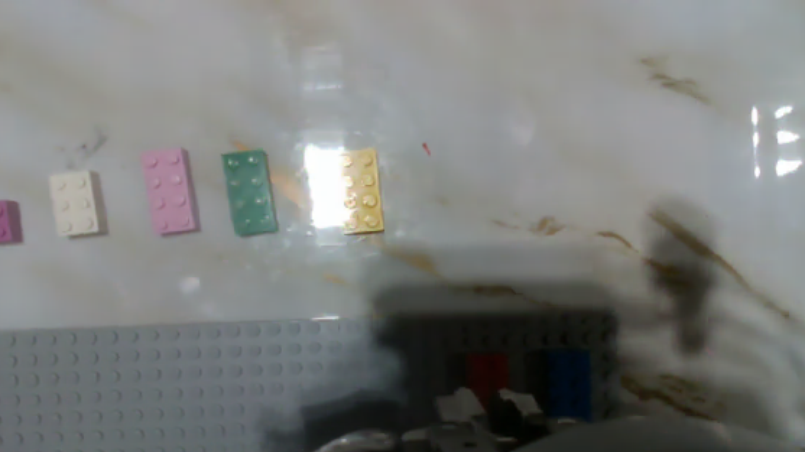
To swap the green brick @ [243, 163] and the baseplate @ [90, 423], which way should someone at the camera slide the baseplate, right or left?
Right.
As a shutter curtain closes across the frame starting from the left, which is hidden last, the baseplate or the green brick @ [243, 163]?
The green brick.
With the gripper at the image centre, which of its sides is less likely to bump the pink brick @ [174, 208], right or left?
Right.
